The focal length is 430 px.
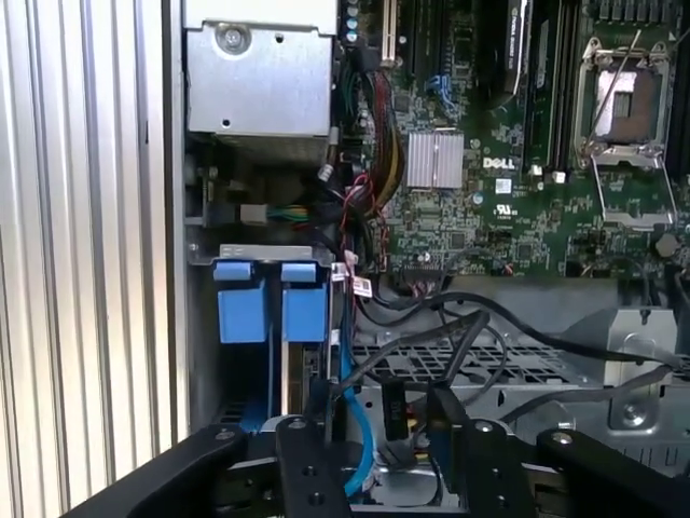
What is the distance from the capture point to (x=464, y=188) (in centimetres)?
34.3

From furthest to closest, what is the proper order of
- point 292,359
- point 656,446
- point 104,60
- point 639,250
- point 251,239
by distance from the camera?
point 639,250 → point 104,60 → point 656,446 → point 251,239 → point 292,359

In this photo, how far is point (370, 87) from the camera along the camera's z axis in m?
0.264

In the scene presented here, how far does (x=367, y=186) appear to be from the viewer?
282 mm

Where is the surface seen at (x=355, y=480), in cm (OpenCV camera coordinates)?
(0.6, 10.8, 21.3)

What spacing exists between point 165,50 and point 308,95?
0.212 meters

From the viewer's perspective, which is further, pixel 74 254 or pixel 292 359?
pixel 74 254

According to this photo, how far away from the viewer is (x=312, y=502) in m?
0.079

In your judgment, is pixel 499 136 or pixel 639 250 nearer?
pixel 499 136

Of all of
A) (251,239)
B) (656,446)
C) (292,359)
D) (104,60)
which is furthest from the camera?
(104,60)

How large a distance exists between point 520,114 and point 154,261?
31.9 cm

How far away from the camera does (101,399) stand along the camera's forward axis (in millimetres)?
355

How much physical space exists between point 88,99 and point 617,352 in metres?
0.427

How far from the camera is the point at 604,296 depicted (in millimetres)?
377

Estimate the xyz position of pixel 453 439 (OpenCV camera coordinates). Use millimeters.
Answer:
(29, 47, 114)

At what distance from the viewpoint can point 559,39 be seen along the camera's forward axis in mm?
323

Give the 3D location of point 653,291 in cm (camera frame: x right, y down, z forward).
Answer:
(27.1, 2.4, 36.9)

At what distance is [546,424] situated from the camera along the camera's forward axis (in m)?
0.247

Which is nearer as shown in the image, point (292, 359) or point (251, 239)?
point (292, 359)

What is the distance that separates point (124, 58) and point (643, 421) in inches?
18.37

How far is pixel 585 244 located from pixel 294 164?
24.9 cm

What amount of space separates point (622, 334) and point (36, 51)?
47.3 centimetres

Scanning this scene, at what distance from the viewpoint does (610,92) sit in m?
0.314
